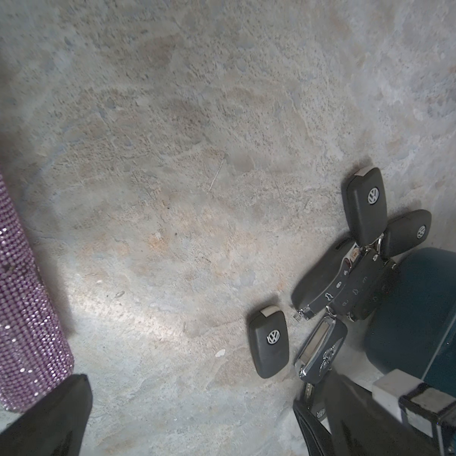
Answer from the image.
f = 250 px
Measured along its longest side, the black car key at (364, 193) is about 6cm.
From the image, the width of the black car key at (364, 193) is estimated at 4cm.
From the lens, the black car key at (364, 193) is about 20cm away.
